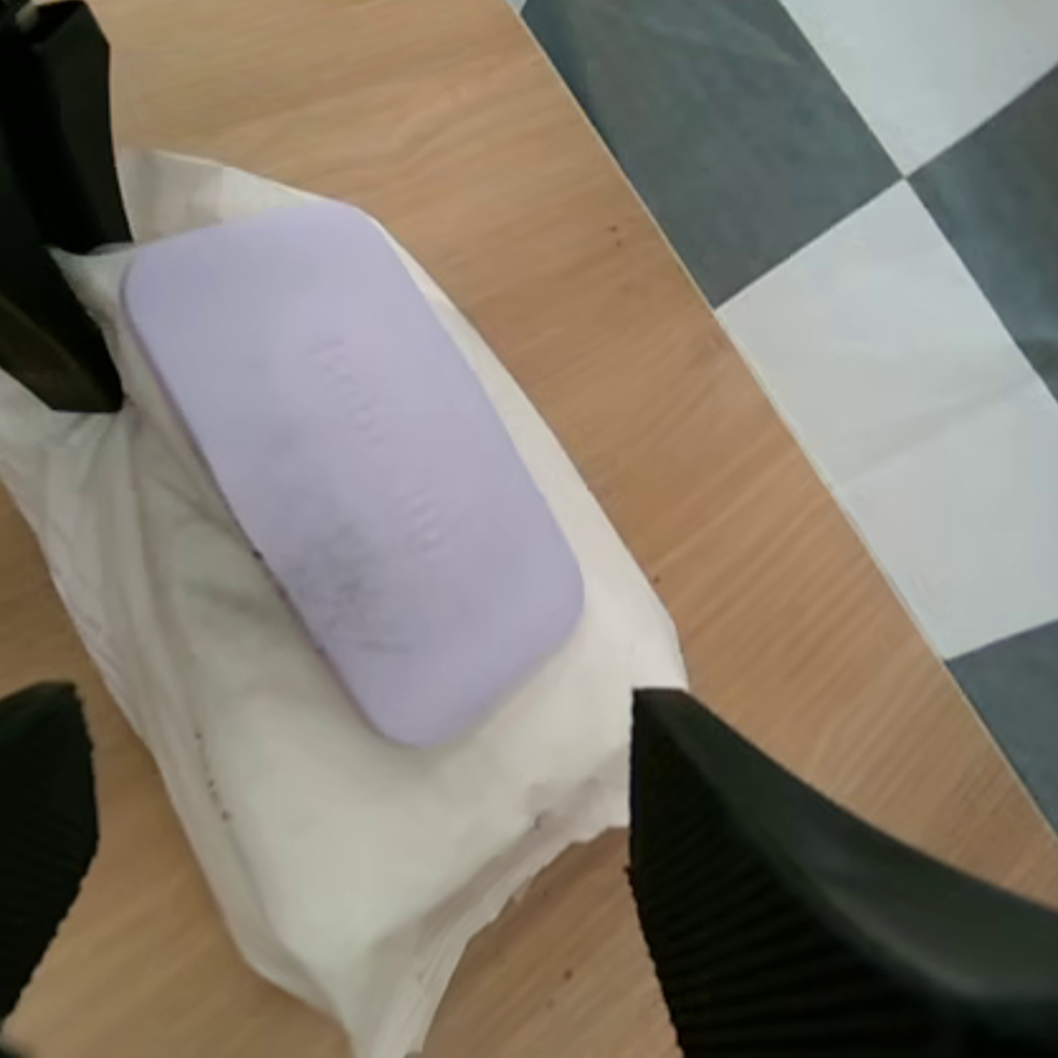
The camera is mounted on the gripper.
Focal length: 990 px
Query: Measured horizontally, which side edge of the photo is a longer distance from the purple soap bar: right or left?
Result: right
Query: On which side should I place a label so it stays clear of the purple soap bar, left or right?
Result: right
